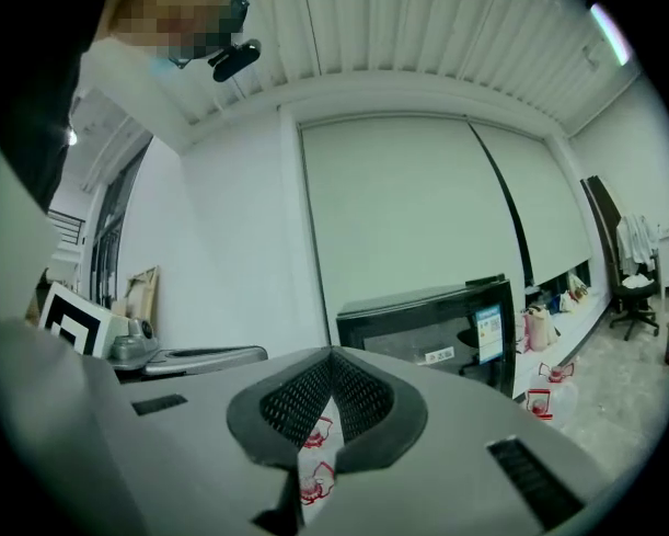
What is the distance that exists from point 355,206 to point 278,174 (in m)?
0.586

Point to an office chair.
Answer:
[634, 294]

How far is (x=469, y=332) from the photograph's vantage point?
0.272m

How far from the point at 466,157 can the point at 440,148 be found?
0.924ft

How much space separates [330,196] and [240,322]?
1046mm

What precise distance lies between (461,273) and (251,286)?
4.650ft

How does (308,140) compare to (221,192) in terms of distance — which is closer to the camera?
(221,192)

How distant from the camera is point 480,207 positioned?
105.8cm

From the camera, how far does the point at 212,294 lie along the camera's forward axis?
0.976m

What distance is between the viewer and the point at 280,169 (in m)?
1.045

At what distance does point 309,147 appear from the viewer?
1216 millimetres

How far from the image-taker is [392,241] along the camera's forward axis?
1.064 metres

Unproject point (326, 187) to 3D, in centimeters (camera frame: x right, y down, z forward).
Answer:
(-5.7, -58.9, 114.9)

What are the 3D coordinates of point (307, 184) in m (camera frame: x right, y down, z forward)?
(-0.206, -0.628, 1.163)

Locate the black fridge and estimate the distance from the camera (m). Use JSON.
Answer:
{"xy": [428, 319], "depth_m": 0.286}

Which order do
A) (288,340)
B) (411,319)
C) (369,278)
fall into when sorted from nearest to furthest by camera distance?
1. (411,319)
2. (288,340)
3. (369,278)

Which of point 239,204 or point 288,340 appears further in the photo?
point 239,204

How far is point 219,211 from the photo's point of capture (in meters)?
1.052

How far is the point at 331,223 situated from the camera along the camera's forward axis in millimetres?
1107
